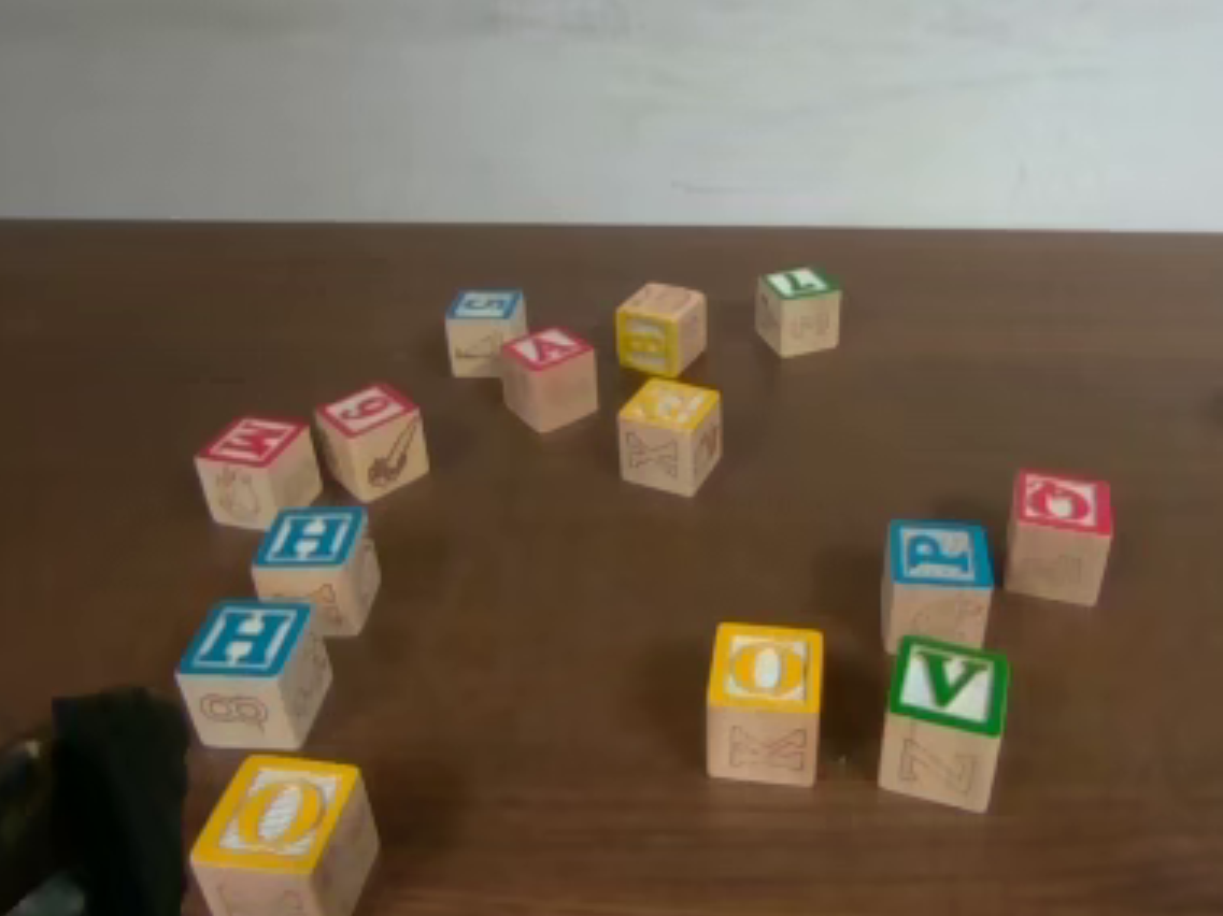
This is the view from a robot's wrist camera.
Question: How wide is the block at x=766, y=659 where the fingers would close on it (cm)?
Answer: 2.9 cm.

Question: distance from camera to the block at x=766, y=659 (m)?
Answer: 0.290 m.

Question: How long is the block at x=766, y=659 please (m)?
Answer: 0.042 m.

